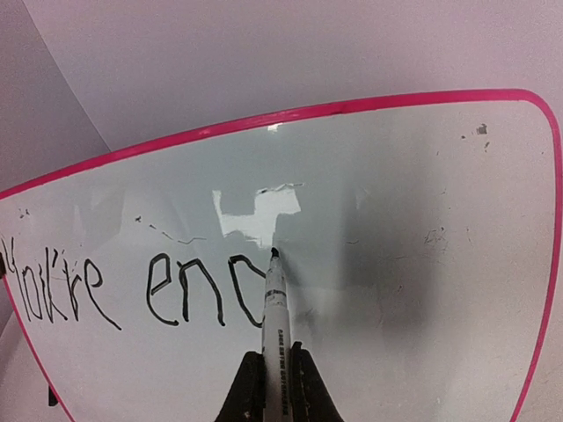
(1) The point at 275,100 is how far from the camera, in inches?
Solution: It's roughly 19.4in from the lens.
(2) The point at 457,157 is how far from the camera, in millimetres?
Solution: That's 121mm.
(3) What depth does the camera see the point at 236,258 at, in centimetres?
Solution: It's roughly 14.9cm from the lens.
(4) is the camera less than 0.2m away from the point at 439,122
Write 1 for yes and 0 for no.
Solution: 1
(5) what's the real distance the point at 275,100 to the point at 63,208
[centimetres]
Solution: Approximately 40.2cm.
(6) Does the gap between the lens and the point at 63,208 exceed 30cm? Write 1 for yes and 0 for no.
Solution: 0
